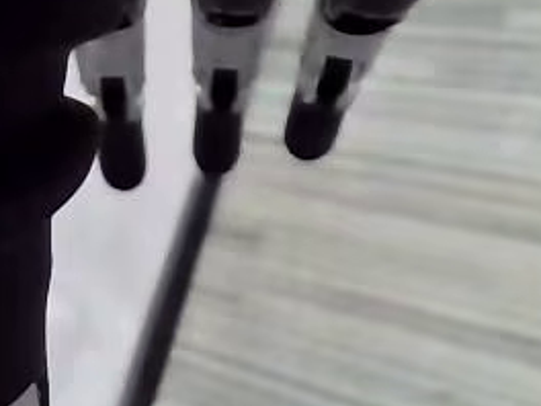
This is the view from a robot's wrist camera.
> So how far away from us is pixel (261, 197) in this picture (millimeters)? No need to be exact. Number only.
663
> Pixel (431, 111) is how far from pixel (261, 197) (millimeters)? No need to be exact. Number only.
188
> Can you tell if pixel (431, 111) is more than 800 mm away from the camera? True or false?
false
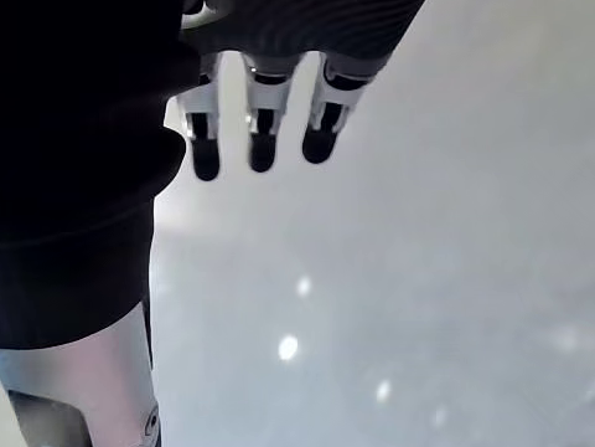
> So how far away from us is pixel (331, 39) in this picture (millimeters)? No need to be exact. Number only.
72
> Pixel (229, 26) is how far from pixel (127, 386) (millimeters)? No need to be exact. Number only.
72
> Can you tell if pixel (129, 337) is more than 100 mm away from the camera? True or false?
false
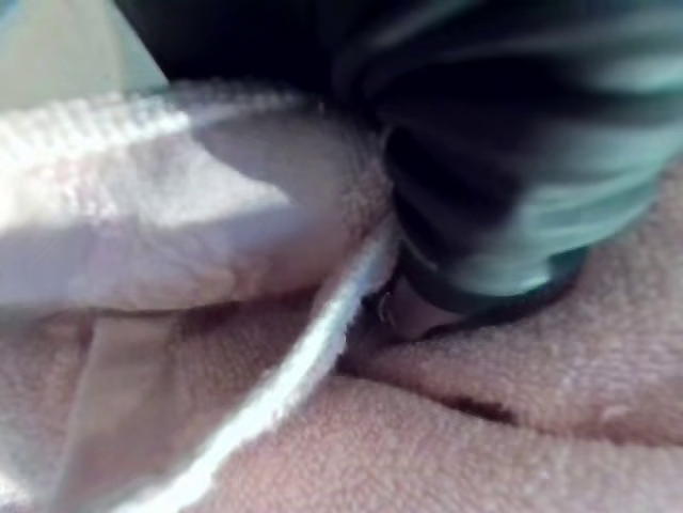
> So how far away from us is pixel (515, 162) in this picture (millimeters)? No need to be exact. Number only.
58
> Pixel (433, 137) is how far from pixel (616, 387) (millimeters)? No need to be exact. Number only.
69
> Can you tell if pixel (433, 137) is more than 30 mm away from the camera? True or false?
true
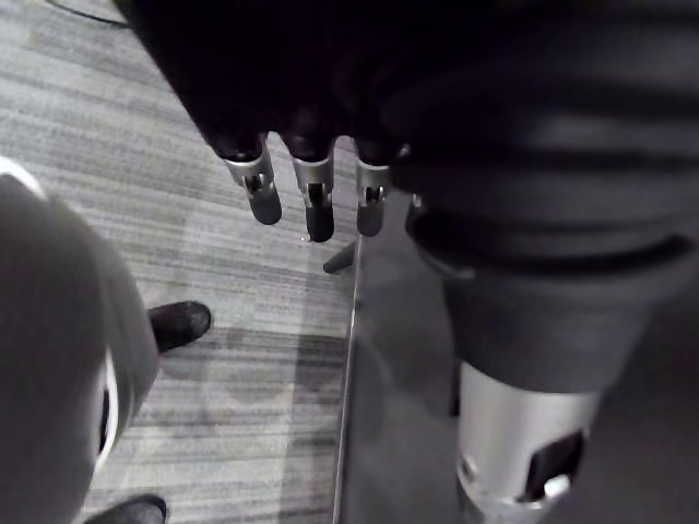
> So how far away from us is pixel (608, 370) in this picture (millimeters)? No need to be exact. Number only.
77
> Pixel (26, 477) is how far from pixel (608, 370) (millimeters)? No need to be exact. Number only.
195
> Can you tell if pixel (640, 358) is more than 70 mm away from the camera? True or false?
true
